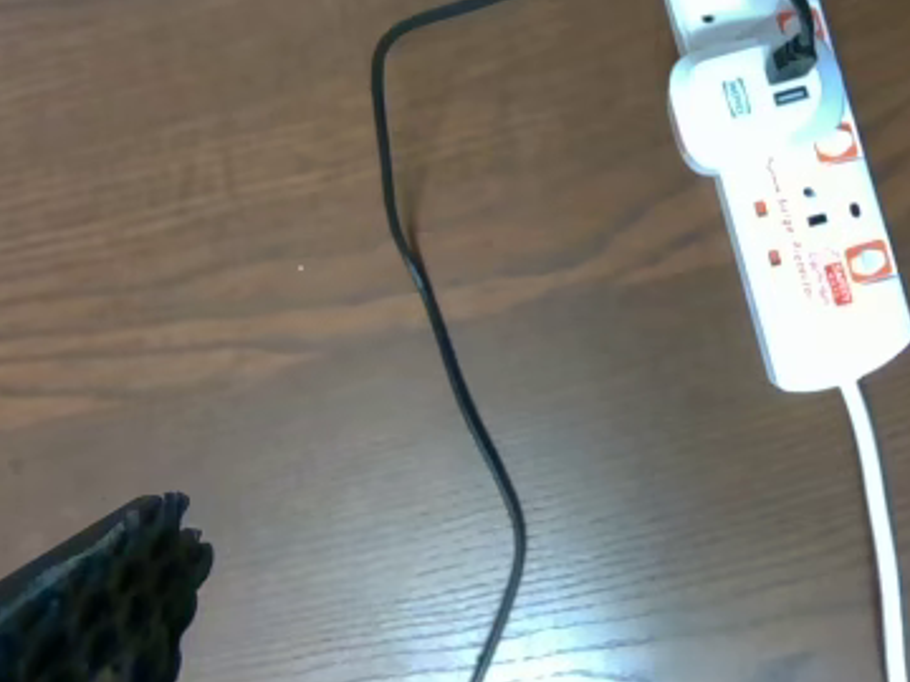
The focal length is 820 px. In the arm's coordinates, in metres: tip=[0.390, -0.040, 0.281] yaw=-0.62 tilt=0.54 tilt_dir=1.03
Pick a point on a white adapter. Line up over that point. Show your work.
White adapter: at (767, 130)
Going straight down, the gripper lands at: (597, 384)
Error right in the image ≈ 0.069 m
Error up in the image ≈ 0.106 m
Image right, in the arm's axes = (cos(yaw), sin(yaw)) = (cos(-0.62), sin(-0.62)) = (0.814, -0.581)
Image up, in the arm's axes = (-sin(yaw), cos(yaw)) = (0.581, 0.814)
Move = error right · image right + error up · image up = 0.069 · (0.814, -0.581) + 0.106 · (0.581, 0.814) = (0.118, 0.046) m
New position = tip + move = (0.390, -0.040) + (0.118, 0.046) = (0.508, 0.006) m
Distance to move = √(0.118² + 0.046²) = 0.127 m
Lined up to begin with (within 0.02 m)? 0.127 ≥ 0.02, so no
